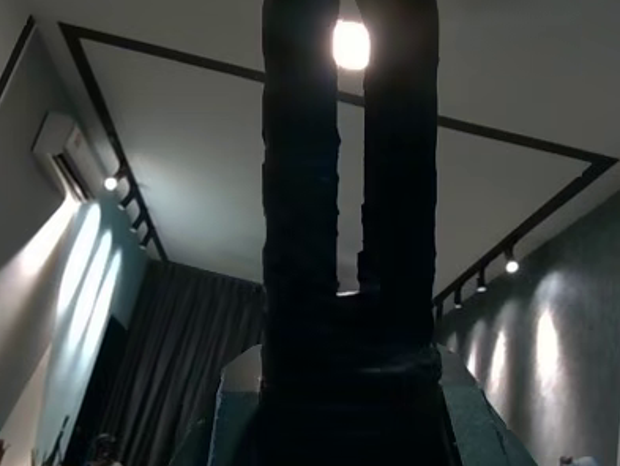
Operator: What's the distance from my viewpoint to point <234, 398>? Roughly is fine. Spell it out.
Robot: Eight centimetres.
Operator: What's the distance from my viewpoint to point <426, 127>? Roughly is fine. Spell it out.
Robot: Eight centimetres.
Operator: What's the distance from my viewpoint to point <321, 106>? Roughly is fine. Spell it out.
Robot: Eight centimetres.
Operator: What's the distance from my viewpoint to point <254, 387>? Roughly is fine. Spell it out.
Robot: Eight centimetres.
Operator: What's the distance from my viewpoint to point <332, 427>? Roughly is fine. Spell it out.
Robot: Eight centimetres.
